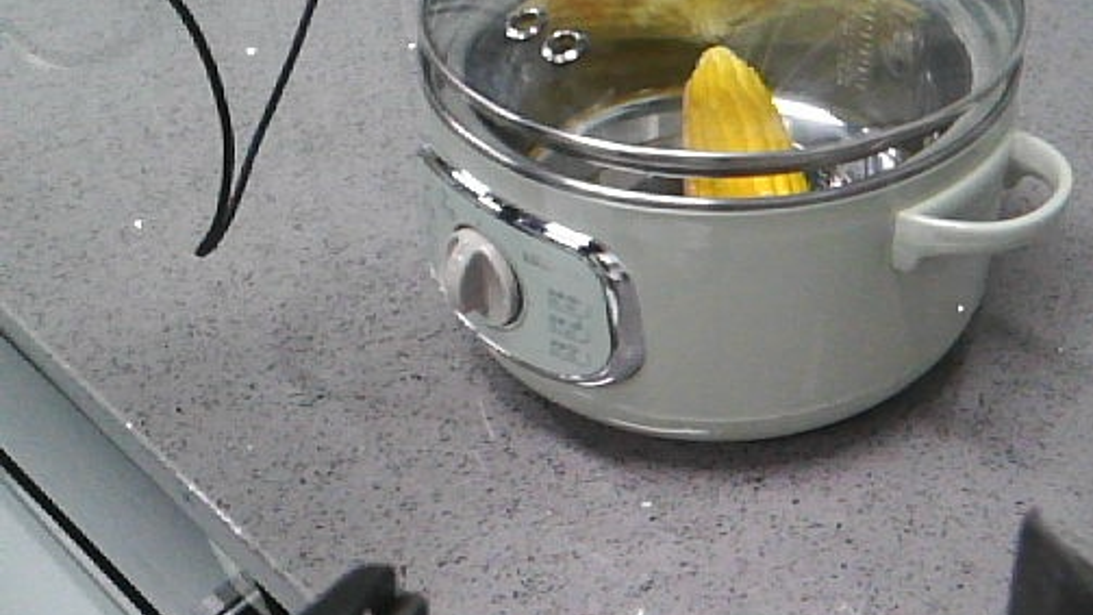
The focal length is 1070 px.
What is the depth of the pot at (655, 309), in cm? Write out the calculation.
True size ~ 22.7 cm
Opposite edges: (425, 199), (1030, 135)
Size in the image = sqrt((1030 - 425)**2 + (199 - 135)**2) = 608 px
Distance = focal length * true size / size in the image = 1070 * 22.7 / 608 = 39.9 cm
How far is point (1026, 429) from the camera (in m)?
0.454
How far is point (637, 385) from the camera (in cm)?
40.0
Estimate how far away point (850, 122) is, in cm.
47.1
